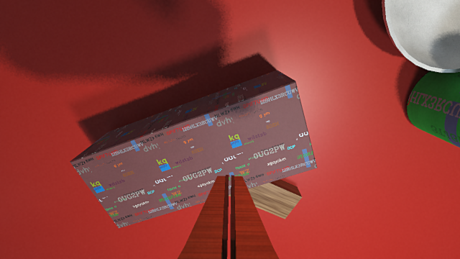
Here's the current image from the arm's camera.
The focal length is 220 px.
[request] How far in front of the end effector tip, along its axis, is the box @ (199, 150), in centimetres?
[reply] 7.8 cm
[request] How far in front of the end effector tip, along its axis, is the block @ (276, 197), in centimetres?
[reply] 12.8 cm
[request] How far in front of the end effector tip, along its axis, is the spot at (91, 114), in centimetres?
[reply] 14.2 cm
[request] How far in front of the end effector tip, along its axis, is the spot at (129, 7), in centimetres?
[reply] 14.2 cm
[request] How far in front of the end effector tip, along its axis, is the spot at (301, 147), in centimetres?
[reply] 8.0 cm
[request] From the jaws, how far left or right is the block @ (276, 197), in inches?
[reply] 2.1 in right
